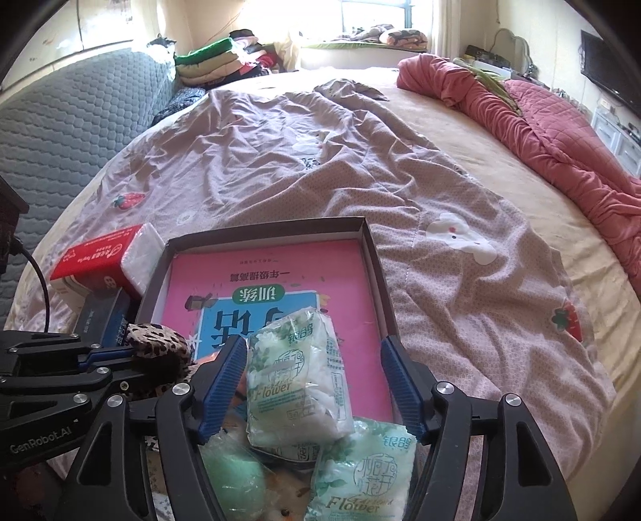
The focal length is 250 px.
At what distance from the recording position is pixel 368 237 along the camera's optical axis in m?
0.233

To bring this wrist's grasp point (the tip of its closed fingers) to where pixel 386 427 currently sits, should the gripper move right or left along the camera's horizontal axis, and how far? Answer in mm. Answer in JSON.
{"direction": "right", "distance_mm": 37}

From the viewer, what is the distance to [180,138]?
48.4 centimetres

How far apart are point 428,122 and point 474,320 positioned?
0.574 m

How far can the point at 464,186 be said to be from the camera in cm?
28.8

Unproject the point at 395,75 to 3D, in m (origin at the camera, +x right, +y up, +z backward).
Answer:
(0.461, 1.156, -1.038)

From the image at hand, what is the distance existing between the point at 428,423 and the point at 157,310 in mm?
250

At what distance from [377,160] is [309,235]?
220 millimetres

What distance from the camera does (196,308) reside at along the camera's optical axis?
22.4 cm

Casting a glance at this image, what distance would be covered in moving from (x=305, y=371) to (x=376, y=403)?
8.5cm

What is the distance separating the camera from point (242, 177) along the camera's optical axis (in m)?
0.377

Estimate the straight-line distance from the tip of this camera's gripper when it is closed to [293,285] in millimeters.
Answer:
109

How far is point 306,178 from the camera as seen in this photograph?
303mm

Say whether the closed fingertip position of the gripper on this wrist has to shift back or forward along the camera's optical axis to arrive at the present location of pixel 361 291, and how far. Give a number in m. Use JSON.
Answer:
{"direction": "forward", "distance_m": 0.094}

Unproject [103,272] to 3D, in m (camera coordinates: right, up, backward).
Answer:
(-0.208, 0.002, -0.177)

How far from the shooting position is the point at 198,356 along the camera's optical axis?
19.4 cm

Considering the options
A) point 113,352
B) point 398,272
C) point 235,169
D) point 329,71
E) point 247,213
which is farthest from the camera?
point 329,71

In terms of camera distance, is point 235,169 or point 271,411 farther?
point 235,169

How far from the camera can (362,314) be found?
0.209 metres

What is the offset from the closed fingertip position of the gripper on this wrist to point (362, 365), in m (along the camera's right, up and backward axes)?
(0.036, -0.035, -0.054)

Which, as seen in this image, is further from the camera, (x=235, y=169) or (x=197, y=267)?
(x=235, y=169)

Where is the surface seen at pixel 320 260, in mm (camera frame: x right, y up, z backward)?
(4, 14, -246)

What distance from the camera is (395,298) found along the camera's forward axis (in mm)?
218

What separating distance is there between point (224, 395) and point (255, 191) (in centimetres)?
31.3

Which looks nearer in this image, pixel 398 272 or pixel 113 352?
pixel 113 352

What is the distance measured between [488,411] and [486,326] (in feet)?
0.530

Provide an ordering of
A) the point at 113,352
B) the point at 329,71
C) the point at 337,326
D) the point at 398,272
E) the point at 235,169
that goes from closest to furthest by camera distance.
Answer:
the point at 113,352
the point at 337,326
the point at 398,272
the point at 235,169
the point at 329,71
